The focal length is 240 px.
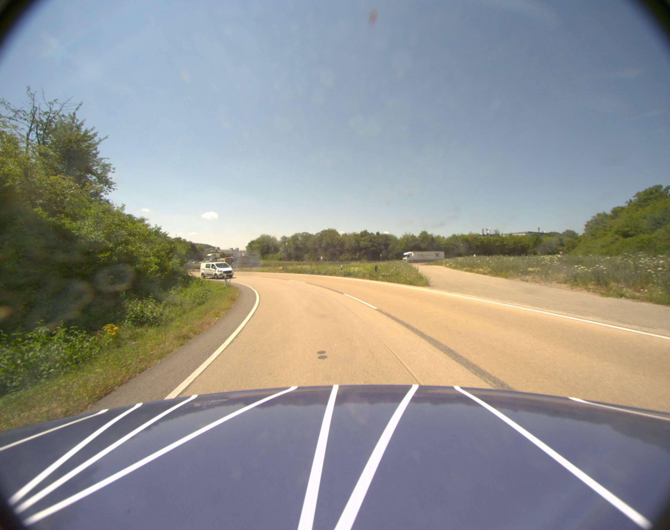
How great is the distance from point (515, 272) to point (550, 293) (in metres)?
7.48

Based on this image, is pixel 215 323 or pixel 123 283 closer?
pixel 215 323

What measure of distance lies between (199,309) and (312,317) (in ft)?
20.9

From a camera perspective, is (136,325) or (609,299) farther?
(609,299)

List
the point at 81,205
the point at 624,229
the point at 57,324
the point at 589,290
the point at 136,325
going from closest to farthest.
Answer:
the point at 57,324, the point at 136,325, the point at 589,290, the point at 81,205, the point at 624,229

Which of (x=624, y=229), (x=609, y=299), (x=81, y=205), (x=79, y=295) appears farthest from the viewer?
(x=624, y=229)

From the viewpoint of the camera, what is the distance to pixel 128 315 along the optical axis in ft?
21.7

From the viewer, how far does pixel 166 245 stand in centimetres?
1336

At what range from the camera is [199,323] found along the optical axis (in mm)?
7408

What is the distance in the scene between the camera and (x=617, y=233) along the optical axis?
38.7m

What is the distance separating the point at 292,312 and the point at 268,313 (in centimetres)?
96

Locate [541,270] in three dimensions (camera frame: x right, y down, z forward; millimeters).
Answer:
(13843, 181, 15897)

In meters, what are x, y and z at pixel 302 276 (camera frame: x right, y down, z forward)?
(-3.75, 0.98, 25.88)

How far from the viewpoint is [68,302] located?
6.72 m

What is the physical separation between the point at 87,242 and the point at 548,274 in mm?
23432

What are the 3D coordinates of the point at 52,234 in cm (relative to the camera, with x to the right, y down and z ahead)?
(-872, -102, 723)

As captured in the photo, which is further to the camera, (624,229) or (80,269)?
(624,229)

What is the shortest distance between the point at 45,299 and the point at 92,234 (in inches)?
133

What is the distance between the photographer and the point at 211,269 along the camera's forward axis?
92.4 ft

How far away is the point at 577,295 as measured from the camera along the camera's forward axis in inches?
378

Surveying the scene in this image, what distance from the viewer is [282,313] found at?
326 inches

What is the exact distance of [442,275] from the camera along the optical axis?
21.3 m

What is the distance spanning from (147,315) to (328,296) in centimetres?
708
